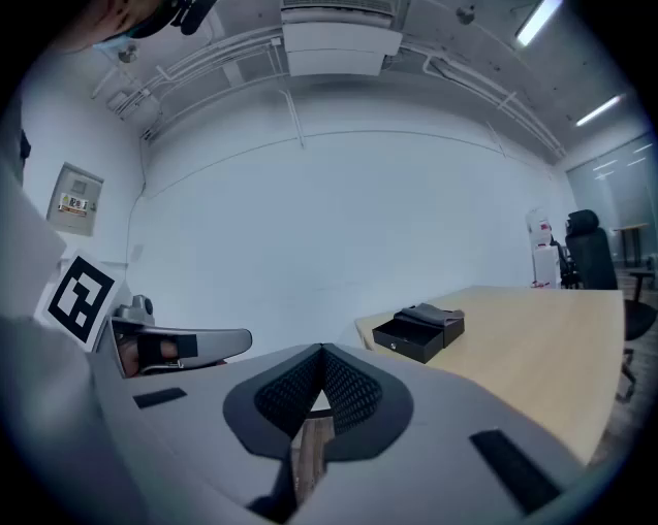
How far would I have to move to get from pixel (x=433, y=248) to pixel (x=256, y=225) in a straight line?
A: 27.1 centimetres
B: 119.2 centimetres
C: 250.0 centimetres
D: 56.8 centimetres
B: 119.2 centimetres
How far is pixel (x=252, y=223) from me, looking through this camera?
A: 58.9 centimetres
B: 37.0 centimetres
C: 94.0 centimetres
C: 94.0 centimetres
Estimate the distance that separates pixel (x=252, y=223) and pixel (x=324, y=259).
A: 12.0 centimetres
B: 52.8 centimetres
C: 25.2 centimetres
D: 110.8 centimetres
B: 52.8 centimetres
